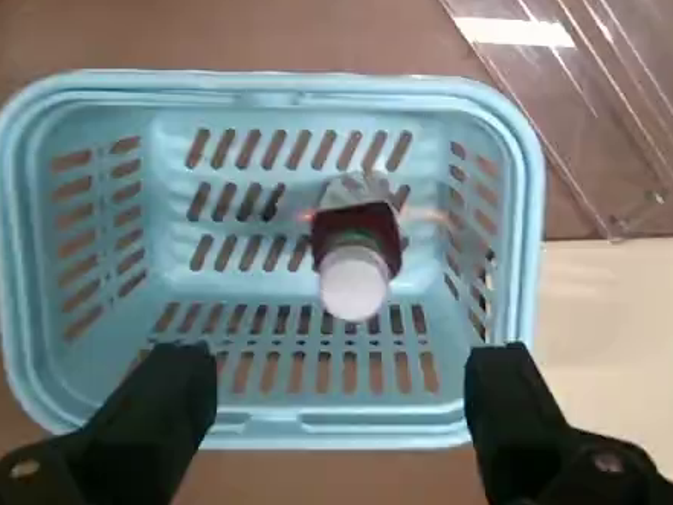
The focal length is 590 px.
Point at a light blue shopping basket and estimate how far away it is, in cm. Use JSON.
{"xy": [153, 196], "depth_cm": 50.7}
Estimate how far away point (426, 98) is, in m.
0.336
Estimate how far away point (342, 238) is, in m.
0.362
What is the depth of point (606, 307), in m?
0.552
